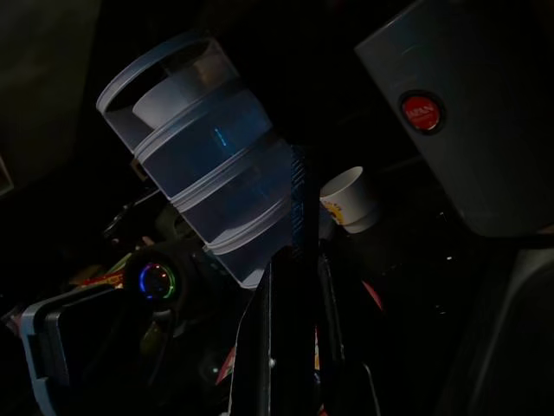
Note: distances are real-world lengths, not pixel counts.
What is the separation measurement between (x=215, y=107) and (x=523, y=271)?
1.473 ft

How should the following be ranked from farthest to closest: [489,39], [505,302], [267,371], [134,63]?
[134,63] → [505,302] → [489,39] → [267,371]

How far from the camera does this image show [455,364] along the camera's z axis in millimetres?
280

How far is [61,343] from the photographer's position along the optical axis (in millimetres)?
163

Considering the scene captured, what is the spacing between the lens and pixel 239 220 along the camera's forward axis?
58.3 cm

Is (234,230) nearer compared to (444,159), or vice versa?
(444,159)

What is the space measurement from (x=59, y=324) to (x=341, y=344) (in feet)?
0.507

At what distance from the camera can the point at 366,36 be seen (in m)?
0.323

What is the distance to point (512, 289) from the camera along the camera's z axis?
0.332 meters

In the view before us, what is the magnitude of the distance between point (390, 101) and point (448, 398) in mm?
261

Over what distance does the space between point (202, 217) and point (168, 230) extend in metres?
0.361

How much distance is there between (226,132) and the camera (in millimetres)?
560

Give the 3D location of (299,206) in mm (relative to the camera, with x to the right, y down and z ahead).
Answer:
(6, 2, 94)

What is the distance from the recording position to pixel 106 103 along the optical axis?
0.533 m

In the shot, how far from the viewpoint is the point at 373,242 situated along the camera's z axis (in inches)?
19.79

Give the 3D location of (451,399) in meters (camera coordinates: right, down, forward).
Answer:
(0.134, 0.153, 0.263)

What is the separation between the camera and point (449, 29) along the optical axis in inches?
10.86

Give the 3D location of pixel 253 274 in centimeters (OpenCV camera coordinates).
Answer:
(-4.2, 13.2, 61.7)

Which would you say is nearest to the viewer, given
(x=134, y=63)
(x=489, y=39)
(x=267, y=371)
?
(x=267, y=371)

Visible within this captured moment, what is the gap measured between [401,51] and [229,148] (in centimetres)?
32.9

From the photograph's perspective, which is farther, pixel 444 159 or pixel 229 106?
pixel 229 106

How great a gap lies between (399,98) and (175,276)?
52.1 cm

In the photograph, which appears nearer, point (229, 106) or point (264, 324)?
point (264, 324)
